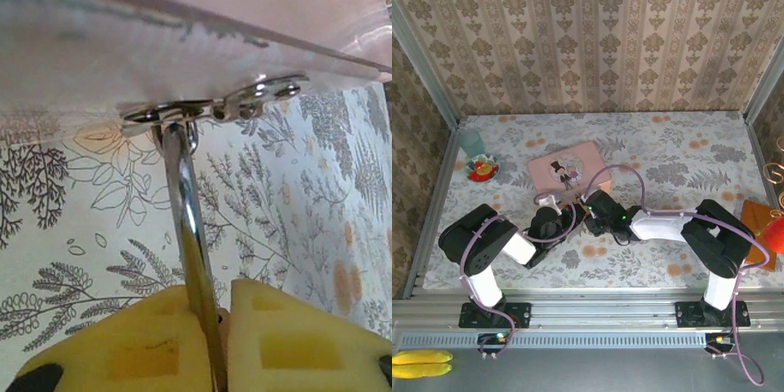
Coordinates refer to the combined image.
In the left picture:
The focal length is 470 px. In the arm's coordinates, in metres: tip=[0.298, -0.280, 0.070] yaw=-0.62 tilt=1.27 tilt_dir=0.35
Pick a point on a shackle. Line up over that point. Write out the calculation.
Shackle: pixel (188, 213)
Where the gripper would land: (33, 314)
Error right in the image ≈ -0.027 m (measured parallel to the ground, though from here the point appears right of the landing spot)
Error up in the image ≈ 0.010 m
Image right, in the arm's axes = (cos(yaw), sin(yaw)) = (cos(-0.62), sin(-0.62)) = (0.814, -0.581)
Image up, in the arm's axes = (-sin(yaw), cos(yaw)) = (0.581, 0.814)
Move = error right · image right + error up · image up = -0.027 · (0.814, -0.581) + 0.010 · (0.581, 0.814) = (-0.016, 0.024) m
Target = tip + move = (0.298, -0.280) + (-0.016, 0.024) = (0.282, -0.256) m
Length of the move = √((-0.016)² + 0.024²) = 0.029 m
Lined up already (within 0.02 m)? 0.029 ≥ 0.02, so no
